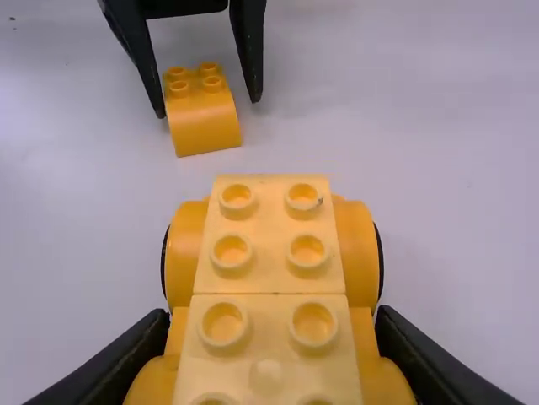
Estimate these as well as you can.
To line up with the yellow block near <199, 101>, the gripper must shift left.
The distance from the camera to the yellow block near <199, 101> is 155 mm.
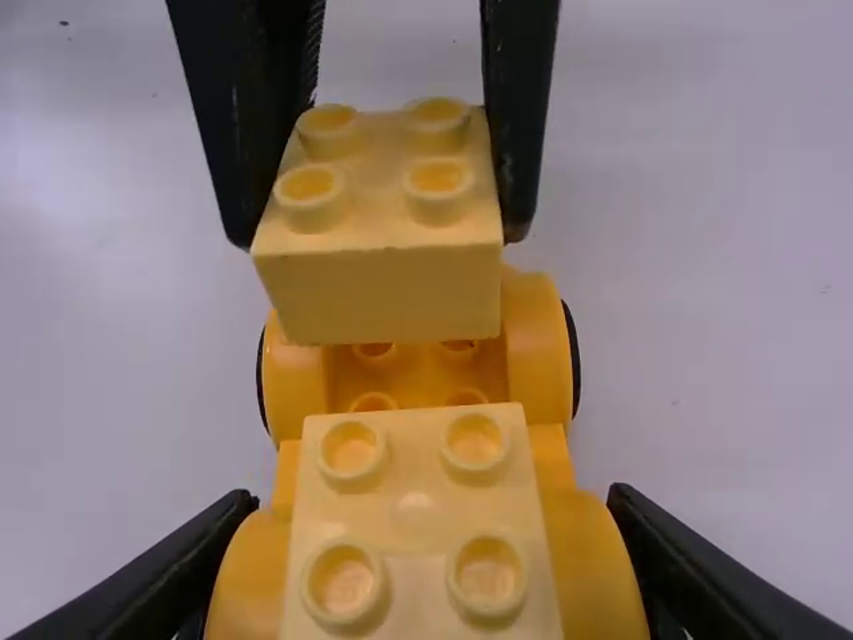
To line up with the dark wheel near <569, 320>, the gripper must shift right.
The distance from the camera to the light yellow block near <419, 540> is 64 mm.
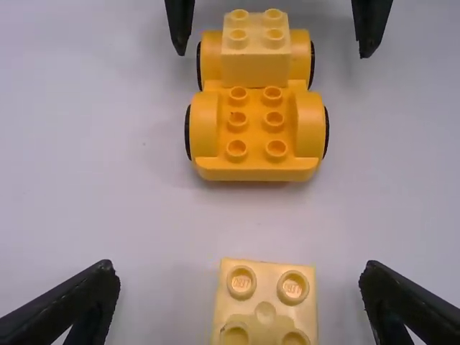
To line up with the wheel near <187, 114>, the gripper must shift left.
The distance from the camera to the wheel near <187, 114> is 120 mm.
